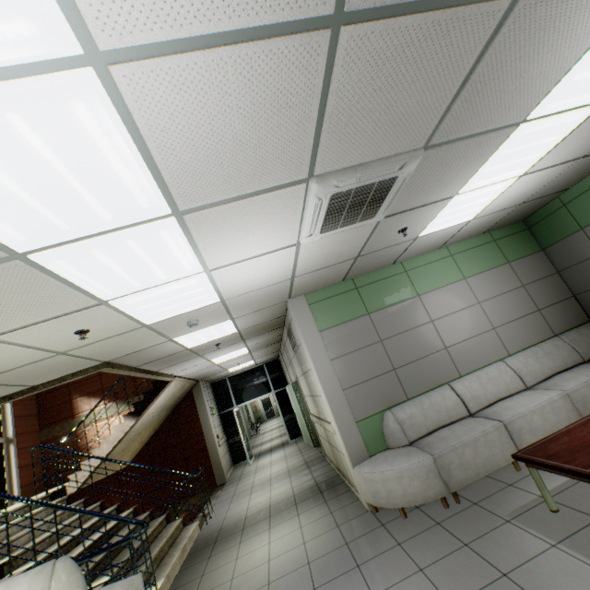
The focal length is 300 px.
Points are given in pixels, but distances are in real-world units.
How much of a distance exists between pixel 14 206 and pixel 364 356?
4.46 meters

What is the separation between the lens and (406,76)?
66.4 inches

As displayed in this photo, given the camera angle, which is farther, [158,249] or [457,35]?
[158,249]

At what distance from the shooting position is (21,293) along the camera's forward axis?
7.32ft

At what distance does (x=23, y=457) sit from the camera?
8469mm

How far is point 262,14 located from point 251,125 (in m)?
0.50

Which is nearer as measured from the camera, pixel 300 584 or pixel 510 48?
pixel 510 48

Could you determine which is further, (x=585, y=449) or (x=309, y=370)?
(x=309, y=370)

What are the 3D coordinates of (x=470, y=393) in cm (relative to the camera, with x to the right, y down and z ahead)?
(270, 151, 454)

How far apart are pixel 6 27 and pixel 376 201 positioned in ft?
8.29

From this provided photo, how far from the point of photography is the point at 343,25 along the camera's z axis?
1318 millimetres

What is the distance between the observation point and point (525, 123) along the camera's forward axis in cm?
263

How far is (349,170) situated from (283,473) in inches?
309

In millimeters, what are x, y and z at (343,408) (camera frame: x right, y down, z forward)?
(743, 1749, 4531)

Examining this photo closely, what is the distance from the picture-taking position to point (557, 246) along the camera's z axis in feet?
18.1

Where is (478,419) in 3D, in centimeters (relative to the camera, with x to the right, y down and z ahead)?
(254, 173, 408)

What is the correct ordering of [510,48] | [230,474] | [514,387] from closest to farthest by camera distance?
[510,48], [514,387], [230,474]

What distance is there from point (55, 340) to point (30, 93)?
2.89m

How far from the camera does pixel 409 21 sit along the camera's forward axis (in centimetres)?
140

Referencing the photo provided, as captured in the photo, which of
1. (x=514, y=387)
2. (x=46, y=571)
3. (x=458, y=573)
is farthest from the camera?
(x=514, y=387)

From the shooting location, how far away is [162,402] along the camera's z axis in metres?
8.17

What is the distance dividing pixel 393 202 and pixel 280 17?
2.10m

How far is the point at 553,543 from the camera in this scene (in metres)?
2.46
